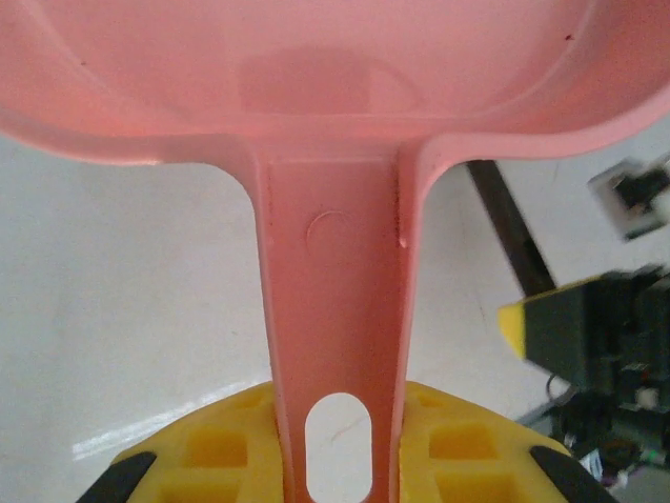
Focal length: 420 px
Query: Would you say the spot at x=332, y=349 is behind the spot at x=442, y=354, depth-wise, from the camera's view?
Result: No.
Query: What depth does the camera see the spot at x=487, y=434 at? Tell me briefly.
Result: Roughly 6.7 centimeters.
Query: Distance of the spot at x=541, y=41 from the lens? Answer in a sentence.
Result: The camera is 9.2 centimeters from the spot at x=541, y=41.
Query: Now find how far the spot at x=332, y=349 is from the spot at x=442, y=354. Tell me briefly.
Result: Approximately 30.4 centimeters.
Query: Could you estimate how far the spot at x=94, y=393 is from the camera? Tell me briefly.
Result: 23.6 centimeters.
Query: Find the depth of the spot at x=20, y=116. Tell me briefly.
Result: Close to 6.0 centimeters.
